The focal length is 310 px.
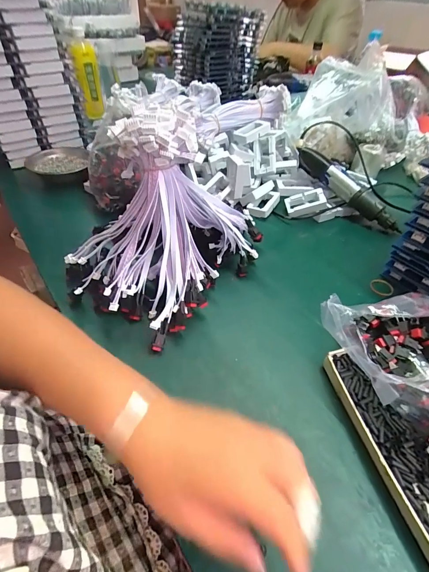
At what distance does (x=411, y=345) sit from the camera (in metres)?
0.333

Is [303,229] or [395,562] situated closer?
[395,562]

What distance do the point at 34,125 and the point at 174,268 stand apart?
20.55 inches

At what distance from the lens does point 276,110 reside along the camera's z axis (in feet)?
2.000

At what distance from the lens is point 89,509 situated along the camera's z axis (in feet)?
0.817

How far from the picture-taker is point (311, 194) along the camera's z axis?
1.826 ft

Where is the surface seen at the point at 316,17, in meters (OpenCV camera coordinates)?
(0.375, -0.983, 1.132)

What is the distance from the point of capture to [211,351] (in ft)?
1.196

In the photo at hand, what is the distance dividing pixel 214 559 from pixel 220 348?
18.8cm

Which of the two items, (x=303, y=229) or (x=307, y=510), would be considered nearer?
(x=307, y=510)

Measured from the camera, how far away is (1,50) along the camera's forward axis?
54.5 centimetres

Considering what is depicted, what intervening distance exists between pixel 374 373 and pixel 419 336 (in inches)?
4.26

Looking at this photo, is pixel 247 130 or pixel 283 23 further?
pixel 283 23

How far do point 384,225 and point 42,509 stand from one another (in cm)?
57.7

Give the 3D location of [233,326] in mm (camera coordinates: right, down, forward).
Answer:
(24, 51, 387)

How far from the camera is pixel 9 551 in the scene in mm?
151

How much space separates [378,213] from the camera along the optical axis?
0.527 m

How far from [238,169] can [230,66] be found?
22.78 inches

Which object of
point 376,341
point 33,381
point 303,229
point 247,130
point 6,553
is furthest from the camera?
point 247,130

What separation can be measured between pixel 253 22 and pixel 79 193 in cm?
73.0

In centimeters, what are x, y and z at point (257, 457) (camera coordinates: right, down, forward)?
(2.7, 10.8, 19.4)

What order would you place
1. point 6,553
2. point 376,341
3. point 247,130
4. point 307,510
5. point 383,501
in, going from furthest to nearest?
point 247,130
point 376,341
point 383,501
point 307,510
point 6,553

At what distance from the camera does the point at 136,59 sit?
4.979ft
